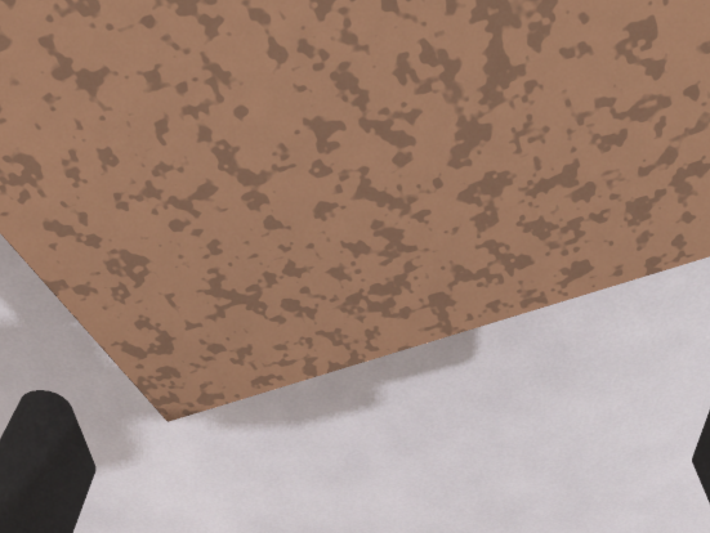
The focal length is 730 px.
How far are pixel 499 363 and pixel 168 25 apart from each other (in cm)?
11.2

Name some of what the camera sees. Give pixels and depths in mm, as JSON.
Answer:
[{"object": "box", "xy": [339, 140], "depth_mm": 91}]

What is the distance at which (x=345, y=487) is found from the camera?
0.195 meters

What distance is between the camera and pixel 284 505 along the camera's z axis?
20.0 cm

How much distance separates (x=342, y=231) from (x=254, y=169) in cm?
1.5

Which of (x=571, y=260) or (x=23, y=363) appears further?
(x=23, y=363)

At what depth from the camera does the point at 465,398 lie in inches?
6.86

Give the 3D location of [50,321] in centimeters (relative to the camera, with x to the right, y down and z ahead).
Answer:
(-6.5, 1.2, 15.8)

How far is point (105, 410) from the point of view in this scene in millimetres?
176

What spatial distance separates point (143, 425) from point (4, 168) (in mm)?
101

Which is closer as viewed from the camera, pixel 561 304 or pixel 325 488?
pixel 561 304

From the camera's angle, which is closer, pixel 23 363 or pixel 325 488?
pixel 23 363

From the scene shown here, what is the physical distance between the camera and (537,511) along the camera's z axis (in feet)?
0.666

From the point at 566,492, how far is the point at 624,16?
0.489ft

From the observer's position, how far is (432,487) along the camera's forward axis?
196mm

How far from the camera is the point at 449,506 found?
201mm

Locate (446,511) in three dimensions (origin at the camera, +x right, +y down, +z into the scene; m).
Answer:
(0.025, 0.068, 0.203)

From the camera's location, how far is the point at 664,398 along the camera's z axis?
0.573ft
